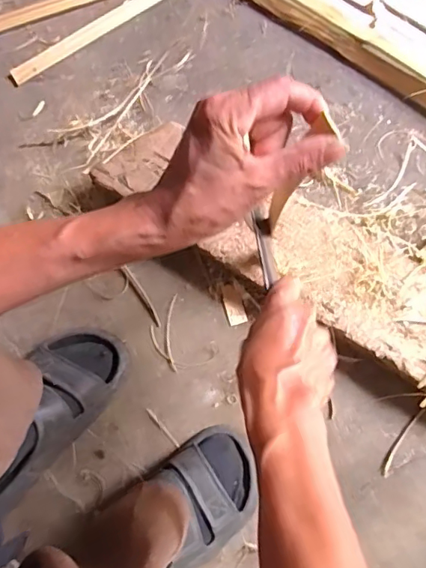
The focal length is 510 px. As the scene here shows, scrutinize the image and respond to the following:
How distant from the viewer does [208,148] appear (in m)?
0.301

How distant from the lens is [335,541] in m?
0.256

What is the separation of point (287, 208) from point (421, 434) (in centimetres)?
30.8

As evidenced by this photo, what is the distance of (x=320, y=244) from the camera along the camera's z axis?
59.1 centimetres

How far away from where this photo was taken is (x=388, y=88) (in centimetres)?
67.9

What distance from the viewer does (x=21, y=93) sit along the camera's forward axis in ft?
2.420

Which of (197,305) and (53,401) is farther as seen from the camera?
(197,305)

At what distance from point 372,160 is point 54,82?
1.490 ft

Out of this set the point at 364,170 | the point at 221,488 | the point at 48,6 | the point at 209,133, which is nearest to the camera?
the point at 209,133

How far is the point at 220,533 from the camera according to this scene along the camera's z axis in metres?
0.530

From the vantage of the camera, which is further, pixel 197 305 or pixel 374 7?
pixel 374 7

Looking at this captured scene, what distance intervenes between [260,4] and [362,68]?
0.176 meters

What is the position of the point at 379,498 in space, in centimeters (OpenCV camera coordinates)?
(18.9, 24.2, 55.4)

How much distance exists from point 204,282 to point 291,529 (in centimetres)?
40.5

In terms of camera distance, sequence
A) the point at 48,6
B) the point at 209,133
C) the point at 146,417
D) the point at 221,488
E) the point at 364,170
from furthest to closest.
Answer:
the point at 48,6, the point at 364,170, the point at 146,417, the point at 221,488, the point at 209,133

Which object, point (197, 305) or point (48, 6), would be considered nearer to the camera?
point (197, 305)

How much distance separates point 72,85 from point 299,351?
55.0 cm

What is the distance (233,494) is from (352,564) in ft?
1.017

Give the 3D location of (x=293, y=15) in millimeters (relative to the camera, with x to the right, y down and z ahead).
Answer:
(111, -367, 703)

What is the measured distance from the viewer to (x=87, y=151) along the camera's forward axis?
2.299 feet

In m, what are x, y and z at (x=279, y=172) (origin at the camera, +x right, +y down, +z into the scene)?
(0.041, -0.067, 0.309)

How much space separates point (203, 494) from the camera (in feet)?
1.745

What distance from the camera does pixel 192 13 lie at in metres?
0.737
